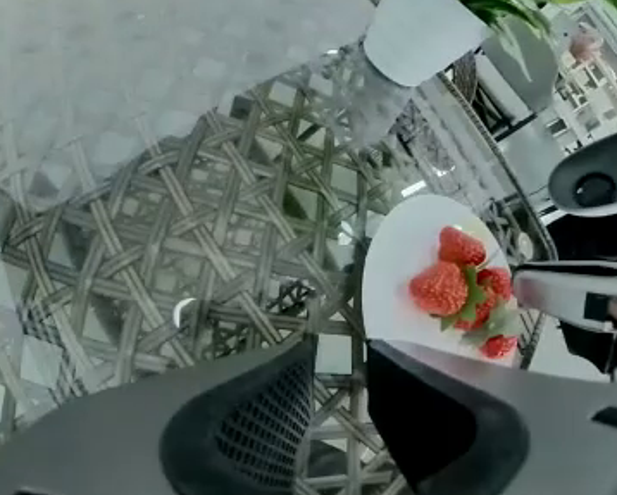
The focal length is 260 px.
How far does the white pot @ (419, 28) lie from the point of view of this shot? 15.3 cm
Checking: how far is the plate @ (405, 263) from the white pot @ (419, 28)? 18.8 cm
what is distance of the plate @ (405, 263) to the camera 15.7 cm
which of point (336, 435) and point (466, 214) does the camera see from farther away point (466, 214)
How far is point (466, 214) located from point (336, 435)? 18.0 cm
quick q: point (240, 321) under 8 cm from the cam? no
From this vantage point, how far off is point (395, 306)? 14.6 cm
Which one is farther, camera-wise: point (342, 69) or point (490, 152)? point (490, 152)
